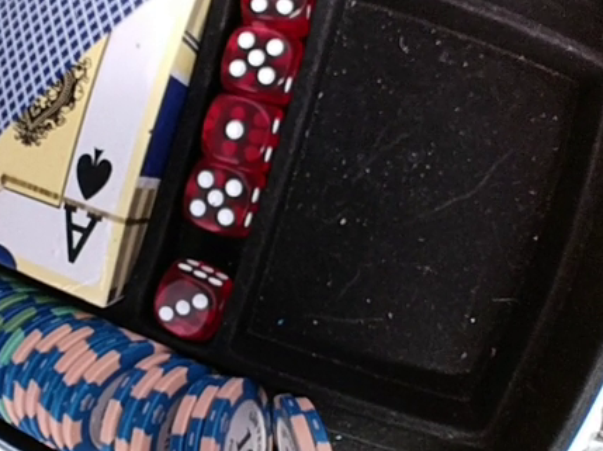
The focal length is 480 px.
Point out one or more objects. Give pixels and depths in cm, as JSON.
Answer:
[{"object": "boxed card deck", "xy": [66, 115], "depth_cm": 10.1}]

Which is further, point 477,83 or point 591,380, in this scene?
point 477,83

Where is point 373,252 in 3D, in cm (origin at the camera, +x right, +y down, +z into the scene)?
(1.8, 0.7, 12.1)

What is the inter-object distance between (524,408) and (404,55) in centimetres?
9.2

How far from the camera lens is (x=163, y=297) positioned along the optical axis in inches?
4.41

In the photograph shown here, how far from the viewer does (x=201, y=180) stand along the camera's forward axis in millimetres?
107

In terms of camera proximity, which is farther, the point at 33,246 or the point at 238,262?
the point at 238,262

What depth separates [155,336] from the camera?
0.115 m

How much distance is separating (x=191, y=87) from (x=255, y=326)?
64mm

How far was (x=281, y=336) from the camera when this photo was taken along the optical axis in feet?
0.412

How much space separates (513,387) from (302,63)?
0.093 meters

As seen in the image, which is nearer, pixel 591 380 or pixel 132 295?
pixel 591 380

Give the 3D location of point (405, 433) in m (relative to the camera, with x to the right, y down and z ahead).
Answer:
(0.030, 0.058, 0.125)

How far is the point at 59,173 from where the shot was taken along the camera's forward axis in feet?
0.335

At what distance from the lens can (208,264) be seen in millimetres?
123

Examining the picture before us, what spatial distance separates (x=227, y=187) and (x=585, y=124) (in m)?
0.090

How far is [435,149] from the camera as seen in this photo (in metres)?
0.117

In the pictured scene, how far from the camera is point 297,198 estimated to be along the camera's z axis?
0.122 metres
